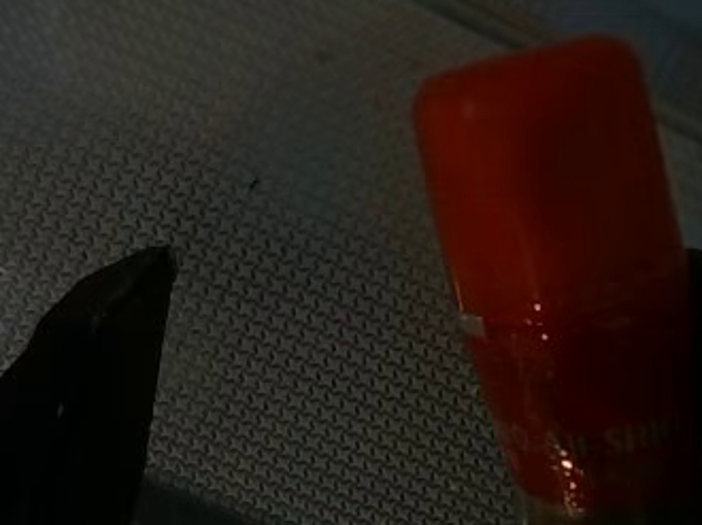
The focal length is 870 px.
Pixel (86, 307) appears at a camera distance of 8.6 centimeters.
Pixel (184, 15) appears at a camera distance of 12.1 centimeters.
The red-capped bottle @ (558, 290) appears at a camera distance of 9.0 centimeters.
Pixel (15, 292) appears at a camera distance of 12.5 centimeters.
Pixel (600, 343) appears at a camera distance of 9.1 centimeters.
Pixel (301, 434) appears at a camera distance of 12.9 centimeters.
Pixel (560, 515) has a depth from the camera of 9.5 centimeters.
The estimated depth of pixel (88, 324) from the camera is 8.3 centimeters.
